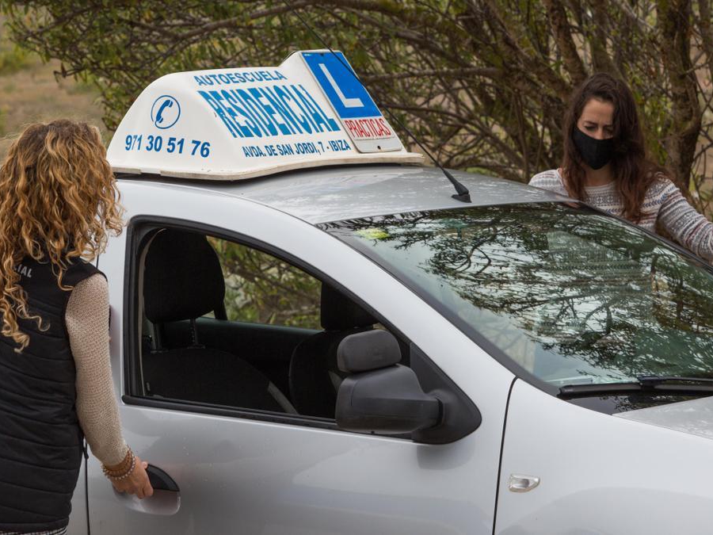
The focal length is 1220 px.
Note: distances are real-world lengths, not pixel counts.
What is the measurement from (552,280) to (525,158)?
3.72 meters

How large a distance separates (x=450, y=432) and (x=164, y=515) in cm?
76

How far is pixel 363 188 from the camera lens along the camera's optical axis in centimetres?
322

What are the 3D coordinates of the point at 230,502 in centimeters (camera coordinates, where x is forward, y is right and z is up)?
(272, -28, -52)

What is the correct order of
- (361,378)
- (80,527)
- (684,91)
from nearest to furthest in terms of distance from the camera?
(361,378), (80,527), (684,91)

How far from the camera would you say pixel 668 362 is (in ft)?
8.96

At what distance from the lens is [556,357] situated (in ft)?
8.58

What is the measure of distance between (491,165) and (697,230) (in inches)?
117

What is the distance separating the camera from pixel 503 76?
593 centimetres

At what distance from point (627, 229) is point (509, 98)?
11.0ft

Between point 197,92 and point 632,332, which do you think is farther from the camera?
point 197,92

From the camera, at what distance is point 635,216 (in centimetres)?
405

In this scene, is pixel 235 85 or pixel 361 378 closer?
pixel 361 378

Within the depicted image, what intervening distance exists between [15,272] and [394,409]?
825 millimetres

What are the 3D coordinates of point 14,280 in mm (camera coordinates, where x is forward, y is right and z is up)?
(2477, -698, -27)

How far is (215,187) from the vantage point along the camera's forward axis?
10.1 feet

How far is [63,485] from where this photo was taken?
255 centimetres

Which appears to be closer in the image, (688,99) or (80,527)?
(80,527)

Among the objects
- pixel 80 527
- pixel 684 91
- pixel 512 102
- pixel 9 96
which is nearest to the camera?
pixel 80 527

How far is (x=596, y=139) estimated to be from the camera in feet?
13.2

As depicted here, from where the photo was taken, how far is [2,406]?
97.7 inches

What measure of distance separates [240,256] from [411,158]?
11.9 ft

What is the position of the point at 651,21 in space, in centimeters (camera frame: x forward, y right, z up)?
(688, 167, 139)
